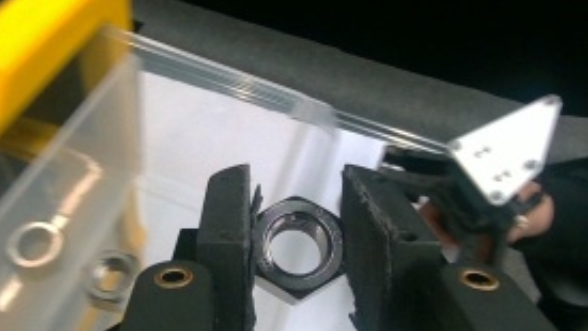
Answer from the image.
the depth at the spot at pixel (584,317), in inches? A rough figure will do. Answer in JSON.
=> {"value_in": 21}
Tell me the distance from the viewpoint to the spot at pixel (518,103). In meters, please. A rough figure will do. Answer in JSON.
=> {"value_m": 1.54}
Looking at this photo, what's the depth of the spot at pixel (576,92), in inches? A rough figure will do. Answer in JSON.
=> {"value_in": 58}
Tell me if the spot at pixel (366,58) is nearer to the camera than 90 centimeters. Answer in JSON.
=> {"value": false}
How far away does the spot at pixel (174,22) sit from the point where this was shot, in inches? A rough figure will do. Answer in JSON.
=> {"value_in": 61}
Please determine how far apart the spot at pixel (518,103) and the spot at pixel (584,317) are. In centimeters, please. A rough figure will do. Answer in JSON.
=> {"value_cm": 114}
